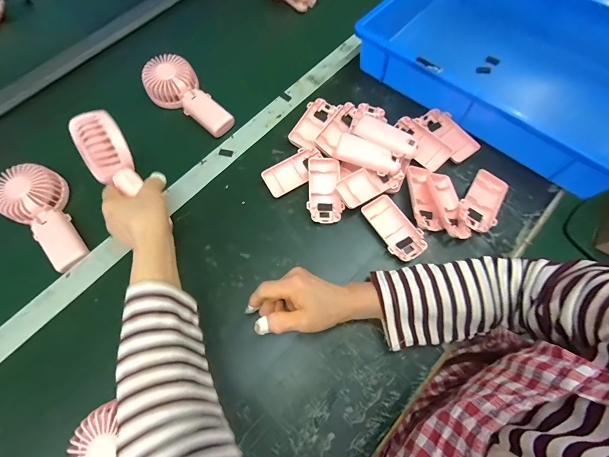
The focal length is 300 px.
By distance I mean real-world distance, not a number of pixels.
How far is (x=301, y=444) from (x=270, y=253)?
226 mm

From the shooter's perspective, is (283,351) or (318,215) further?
(318,215)

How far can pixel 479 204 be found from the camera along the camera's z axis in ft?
1.365

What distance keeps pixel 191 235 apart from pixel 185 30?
1.899ft

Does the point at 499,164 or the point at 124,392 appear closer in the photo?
the point at 124,392

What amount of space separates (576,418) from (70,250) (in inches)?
22.59

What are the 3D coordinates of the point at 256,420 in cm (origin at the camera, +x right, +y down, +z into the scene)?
(-5.5, 22.2, 34.4)

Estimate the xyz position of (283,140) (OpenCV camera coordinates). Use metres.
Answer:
(-0.033, -0.142, 0.481)

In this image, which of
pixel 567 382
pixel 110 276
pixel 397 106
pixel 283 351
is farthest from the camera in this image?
pixel 397 106

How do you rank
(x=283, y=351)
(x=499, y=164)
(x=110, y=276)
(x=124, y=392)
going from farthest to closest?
1. (x=499, y=164)
2. (x=110, y=276)
3. (x=283, y=351)
4. (x=124, y=392)

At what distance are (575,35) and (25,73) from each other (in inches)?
45.00

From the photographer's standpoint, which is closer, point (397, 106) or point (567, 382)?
point (567, 382)

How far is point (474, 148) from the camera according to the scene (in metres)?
0.451

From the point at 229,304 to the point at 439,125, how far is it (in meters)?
0.421

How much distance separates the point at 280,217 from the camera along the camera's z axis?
0.433 metres

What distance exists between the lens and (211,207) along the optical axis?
1.459 feet

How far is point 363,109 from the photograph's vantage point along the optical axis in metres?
0.465

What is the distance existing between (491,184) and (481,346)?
228mm

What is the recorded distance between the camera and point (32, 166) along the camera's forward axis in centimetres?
44.6

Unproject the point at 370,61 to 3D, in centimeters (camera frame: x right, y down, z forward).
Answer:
(11.1, -28.1, 50.2)

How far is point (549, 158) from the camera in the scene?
1.336ft

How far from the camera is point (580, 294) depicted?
0.265 meters

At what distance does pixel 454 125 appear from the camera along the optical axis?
46.6cm
